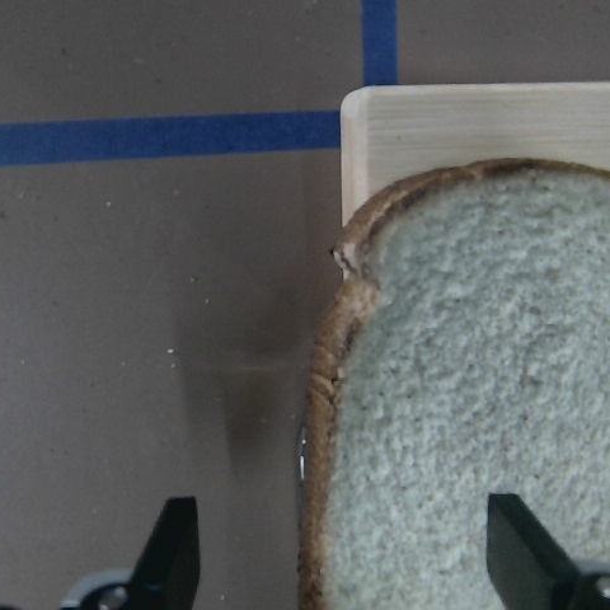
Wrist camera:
Query: From the camera, how far is the bread (millimeters)?
Result: roughly 158 mm
Query: Does the bread lie on the left-hand or right-hand side of the gripper?
Result: right
Query: In the eye-in-hand camera, how far vertically is the bread from the gripper's approach line (millimeters)?
Result: up: 45 mm
